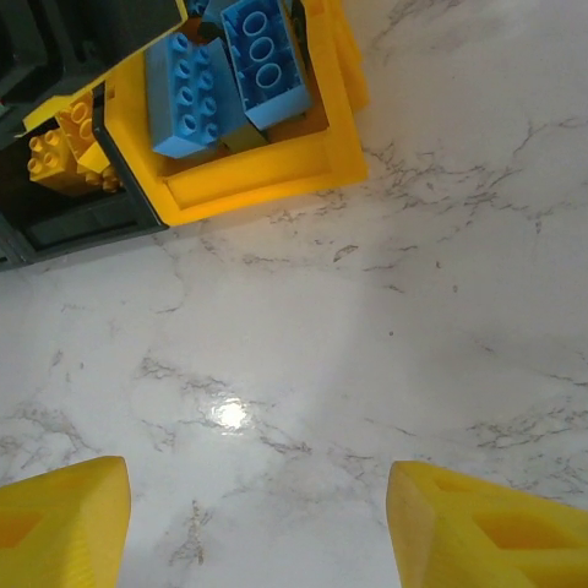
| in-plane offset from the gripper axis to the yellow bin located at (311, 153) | Right 2.5 centimeters, up 3.8 centimeters |
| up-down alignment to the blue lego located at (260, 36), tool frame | Up 9.1 centimeters |
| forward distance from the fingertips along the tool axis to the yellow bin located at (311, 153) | 17.3 centimeters |
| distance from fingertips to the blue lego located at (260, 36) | 21.9 centimeters |
